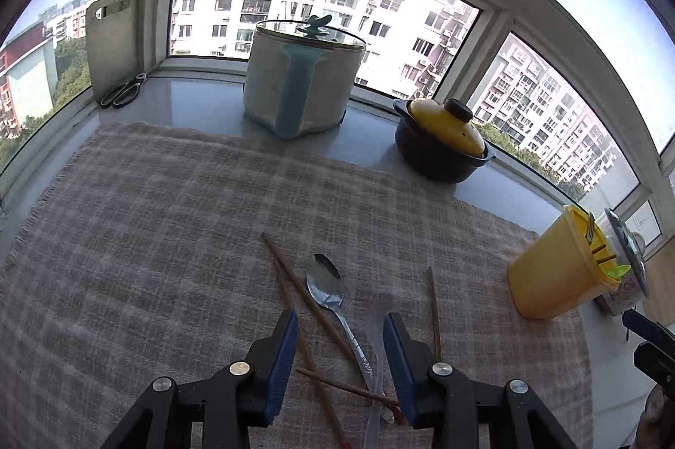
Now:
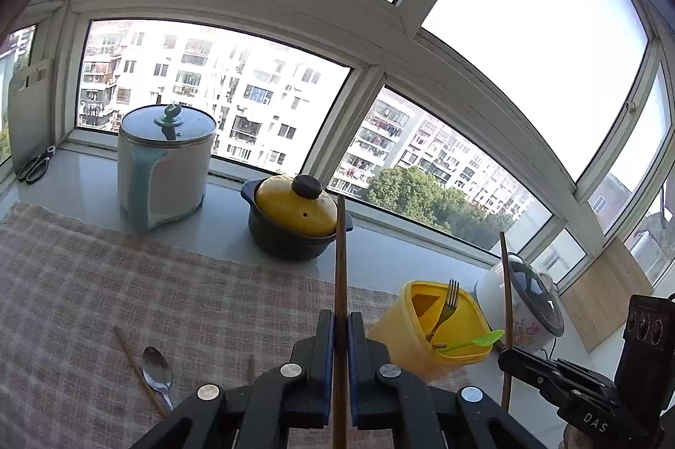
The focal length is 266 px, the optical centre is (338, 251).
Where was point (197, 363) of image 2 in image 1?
[373, 274]
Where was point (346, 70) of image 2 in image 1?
[475, 11]
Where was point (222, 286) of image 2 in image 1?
[384, 196]
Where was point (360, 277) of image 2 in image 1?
[495, 207]
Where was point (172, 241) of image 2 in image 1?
[317, 151]
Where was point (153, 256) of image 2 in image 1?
[302, 162]
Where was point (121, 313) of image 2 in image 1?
[271, 219]
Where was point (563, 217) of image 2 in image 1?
[649, 187]
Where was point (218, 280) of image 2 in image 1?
[379, 190]
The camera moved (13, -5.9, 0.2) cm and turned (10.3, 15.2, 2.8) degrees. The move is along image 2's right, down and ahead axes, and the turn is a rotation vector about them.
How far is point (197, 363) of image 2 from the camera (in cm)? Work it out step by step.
Match in image 1: (373, 274)
Lens distortion: too large to triangulate
Depth ≈ 25.7 cm
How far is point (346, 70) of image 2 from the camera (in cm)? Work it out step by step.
Match in image 1: (475, 11)
Lens distortion: too large to triangulate
Depth ≈ 42.7 cm
